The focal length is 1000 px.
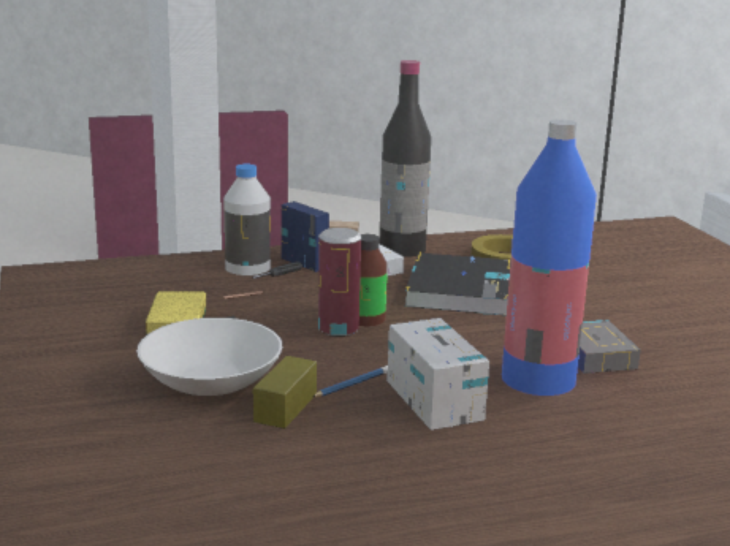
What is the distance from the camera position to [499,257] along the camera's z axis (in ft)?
5.02

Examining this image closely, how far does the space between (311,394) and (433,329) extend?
0.514 ft

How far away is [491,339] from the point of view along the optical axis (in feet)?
4.28

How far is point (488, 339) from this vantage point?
130.3 cm

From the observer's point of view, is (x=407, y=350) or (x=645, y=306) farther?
(x=645, y=306)

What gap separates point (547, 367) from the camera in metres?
1.15

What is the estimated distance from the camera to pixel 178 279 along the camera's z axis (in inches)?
57.94

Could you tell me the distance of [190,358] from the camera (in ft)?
3.97

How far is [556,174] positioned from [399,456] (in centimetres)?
34.4

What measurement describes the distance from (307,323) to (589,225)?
0.41 m

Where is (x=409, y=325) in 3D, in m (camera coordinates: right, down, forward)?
(0.051, 0.060, 1.158)

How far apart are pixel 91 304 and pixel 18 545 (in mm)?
540

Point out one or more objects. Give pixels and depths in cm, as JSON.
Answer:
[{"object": "bottle", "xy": [406, 170], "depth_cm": 153.5}, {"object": "box", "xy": [437, 372], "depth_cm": 105.7}, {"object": "can", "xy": [339, 282], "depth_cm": 126.6}]

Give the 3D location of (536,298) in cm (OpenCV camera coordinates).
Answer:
(19.1, 2.8, 112.3)

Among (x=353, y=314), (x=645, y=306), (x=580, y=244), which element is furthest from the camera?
(x=645, y=306)

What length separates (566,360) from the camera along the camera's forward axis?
1151mm

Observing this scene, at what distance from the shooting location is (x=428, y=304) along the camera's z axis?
1.39m

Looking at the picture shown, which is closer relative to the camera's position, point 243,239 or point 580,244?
point 580,244
